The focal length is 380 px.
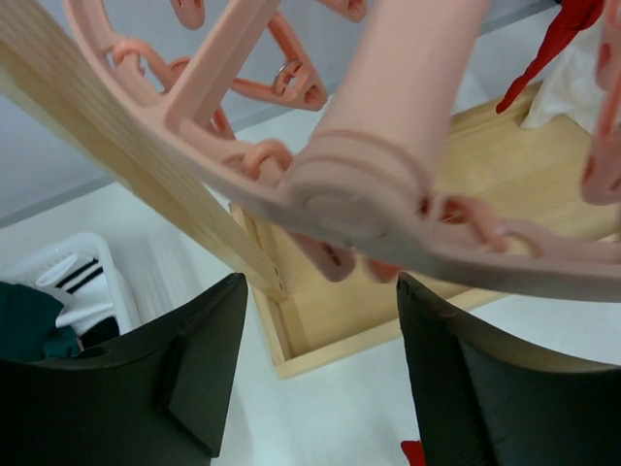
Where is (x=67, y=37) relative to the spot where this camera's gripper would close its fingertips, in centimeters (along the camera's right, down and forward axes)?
(-10.8, -10.4, 1.2)

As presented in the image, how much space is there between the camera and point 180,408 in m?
0.084

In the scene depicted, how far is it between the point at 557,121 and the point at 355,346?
42.1 cm

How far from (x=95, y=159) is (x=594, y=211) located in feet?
1.785

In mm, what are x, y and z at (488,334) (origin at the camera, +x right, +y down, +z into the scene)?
(40, 23, 86)

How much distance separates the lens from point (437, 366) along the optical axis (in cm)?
9.7

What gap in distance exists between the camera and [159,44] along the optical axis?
480 millimetres

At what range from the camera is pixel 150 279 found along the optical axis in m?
0.549

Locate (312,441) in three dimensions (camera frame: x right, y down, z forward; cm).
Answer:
(-0.3, 24.1, 43.8)

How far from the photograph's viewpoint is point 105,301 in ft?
1.615

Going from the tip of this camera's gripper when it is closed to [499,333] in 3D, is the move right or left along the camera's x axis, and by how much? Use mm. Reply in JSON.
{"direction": "right", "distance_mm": 42}

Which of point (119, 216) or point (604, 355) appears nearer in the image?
point (604, 355)

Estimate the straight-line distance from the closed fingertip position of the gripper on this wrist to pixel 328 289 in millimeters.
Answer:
350

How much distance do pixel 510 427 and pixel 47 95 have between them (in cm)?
17.5

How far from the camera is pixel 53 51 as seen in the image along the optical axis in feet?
0.483

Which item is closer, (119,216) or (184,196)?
(184,196)

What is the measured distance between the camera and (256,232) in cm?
53.2

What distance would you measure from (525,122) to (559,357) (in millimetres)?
542

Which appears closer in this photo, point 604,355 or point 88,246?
point 604,355

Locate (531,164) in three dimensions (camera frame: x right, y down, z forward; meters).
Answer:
(0.293, -0.094, 0.510)

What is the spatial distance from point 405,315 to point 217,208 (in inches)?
8.35

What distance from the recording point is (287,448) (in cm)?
44.0

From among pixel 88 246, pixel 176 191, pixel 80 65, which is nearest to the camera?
pixel 80 65

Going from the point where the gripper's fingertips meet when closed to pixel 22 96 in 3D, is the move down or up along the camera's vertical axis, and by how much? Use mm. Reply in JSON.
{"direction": "up", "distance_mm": 69}

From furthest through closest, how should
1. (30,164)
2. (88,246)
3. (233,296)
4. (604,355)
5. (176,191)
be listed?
1. (30,164)
2. (88,246)
3. (604,355)
4. (176,191)
5. (233,296)

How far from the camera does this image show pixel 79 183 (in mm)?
641
